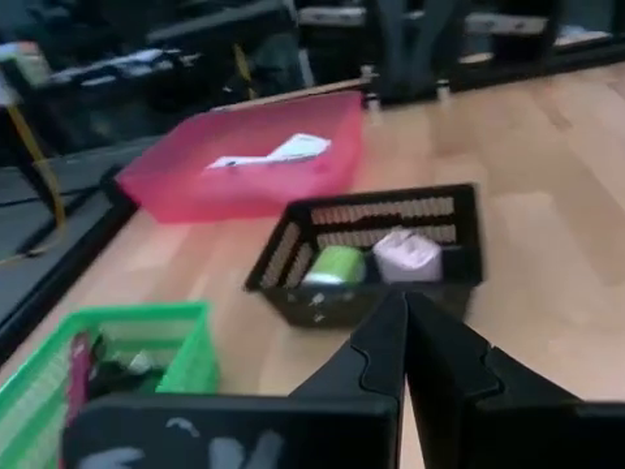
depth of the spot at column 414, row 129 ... 556 mm
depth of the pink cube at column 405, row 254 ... 280 mm
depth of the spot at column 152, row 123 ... 3673 mm
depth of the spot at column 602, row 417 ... 32 mm
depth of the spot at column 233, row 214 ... 473 mm
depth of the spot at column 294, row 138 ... 545 mm
